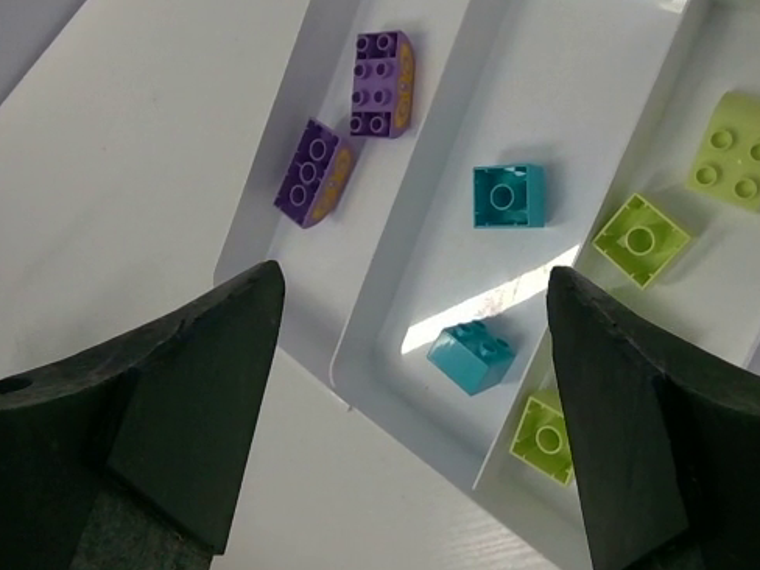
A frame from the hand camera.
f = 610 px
Which side should I shove the white tray at (580, 61) from, left or right, so it slides out of the frame across the more distant side edge?
right
Would the centre of the photo get closer to the white tray at (580, 61) if the white tray at (580, 61) were nudged slightly leftward?
yes
If the lime green curved brick at (749, 134) were removed, would the number of items to the left of the gripper, from the camera's view, go down?
no
